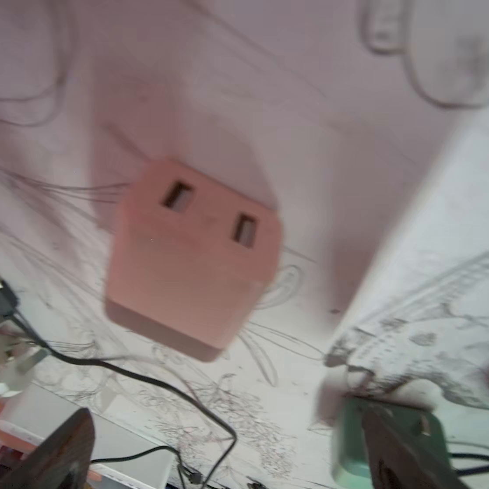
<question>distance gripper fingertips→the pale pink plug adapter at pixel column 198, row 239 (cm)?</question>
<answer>Close to 6.1 cm.</answer>
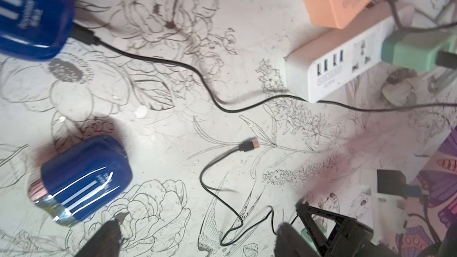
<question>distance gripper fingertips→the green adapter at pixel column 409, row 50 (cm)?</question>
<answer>Close to 28.2 cm.</answer>
